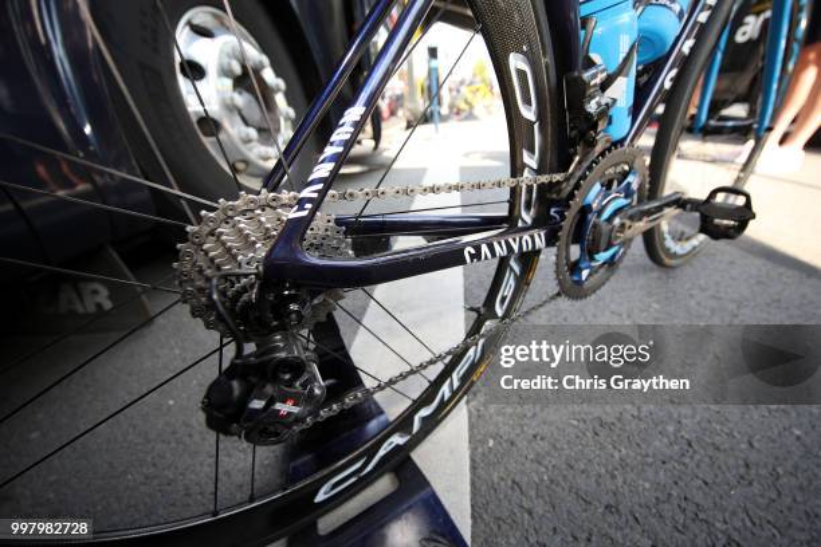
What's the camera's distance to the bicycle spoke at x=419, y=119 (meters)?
0.532
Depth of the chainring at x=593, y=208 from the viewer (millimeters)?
577
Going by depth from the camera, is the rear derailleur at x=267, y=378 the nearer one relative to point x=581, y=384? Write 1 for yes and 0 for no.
1
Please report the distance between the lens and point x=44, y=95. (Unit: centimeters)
59.0
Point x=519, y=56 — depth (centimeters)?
44.8
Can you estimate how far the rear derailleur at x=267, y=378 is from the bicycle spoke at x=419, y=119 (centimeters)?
32.1
